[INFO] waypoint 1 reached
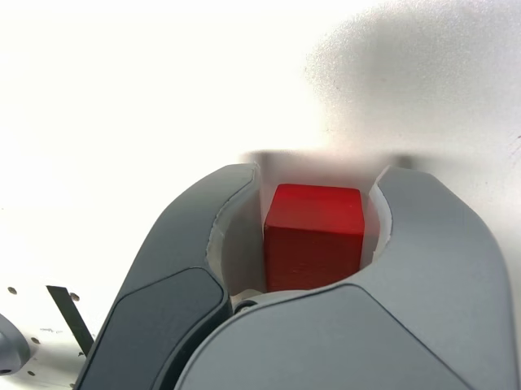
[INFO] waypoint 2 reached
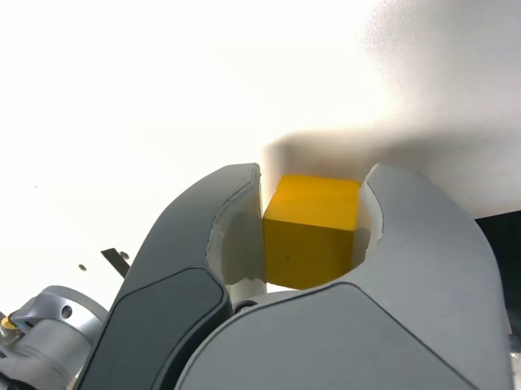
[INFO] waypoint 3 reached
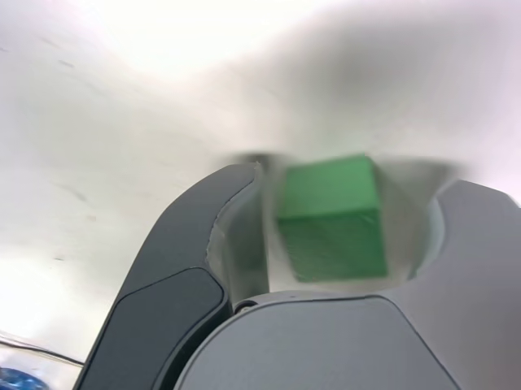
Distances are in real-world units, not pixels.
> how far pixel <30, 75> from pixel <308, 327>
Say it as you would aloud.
seven inches
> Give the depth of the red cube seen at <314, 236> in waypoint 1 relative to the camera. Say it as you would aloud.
five inches
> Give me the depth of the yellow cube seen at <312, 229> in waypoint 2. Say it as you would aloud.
five inches
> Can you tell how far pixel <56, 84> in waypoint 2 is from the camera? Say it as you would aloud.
seven inches
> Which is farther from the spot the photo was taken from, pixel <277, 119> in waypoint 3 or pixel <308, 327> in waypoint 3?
pixel <277, 119> in waypoint 3
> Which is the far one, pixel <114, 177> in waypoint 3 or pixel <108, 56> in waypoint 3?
pixel <114, 177> in waypoint 3
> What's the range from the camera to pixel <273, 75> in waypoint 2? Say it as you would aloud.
six inches
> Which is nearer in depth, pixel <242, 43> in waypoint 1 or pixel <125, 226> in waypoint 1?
pixel <242, 43> in waypoint 1
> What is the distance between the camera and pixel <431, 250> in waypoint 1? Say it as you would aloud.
three inches
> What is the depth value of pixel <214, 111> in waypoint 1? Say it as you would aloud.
six inches
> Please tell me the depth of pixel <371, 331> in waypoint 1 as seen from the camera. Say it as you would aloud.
two inches
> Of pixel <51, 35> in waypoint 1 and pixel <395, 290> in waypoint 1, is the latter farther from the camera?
no
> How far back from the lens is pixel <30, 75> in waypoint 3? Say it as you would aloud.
six inches
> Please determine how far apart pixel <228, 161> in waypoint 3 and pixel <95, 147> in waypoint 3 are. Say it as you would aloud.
three inches
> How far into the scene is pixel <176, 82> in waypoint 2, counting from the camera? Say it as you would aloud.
six inches
